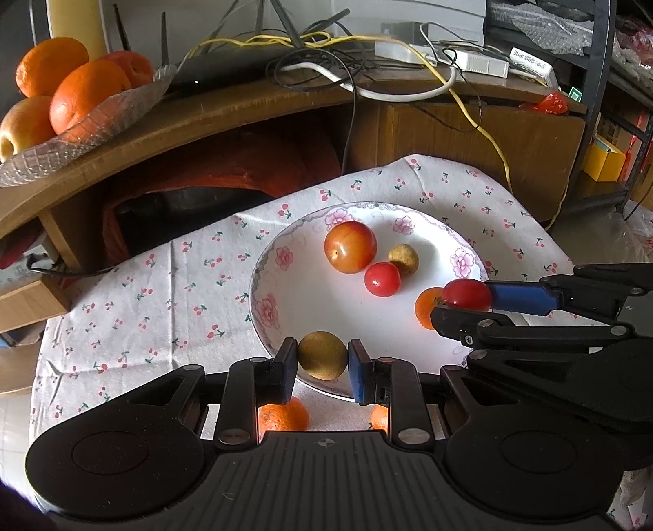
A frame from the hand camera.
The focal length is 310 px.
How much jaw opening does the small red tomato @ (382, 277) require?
28 millimetres.
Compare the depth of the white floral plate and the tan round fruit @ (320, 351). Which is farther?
The white floral plate.
